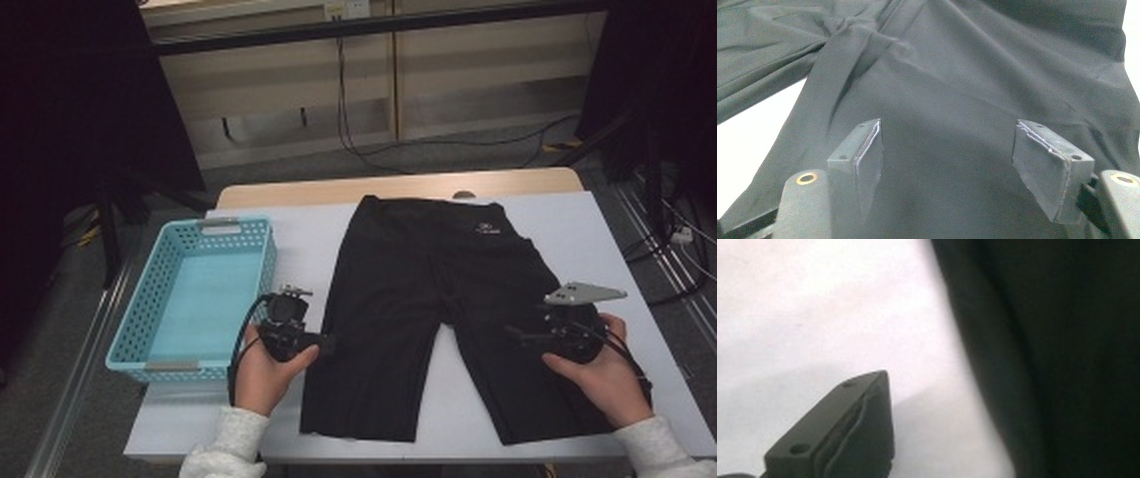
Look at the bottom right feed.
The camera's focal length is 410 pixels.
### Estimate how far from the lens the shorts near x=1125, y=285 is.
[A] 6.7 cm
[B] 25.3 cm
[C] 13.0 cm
[C] 13.0 cm

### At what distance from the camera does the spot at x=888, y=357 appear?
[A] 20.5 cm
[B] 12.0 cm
[B] 12.0 cm

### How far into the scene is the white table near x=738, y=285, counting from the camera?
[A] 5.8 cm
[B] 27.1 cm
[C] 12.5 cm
[C] 12.5 cm

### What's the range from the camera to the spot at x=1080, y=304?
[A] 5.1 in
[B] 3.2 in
[A] 5.1 in

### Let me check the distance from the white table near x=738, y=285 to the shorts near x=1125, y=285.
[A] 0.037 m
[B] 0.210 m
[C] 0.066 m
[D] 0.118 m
[D] 0.118 m

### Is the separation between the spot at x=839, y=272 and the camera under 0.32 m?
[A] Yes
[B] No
[A] Yes

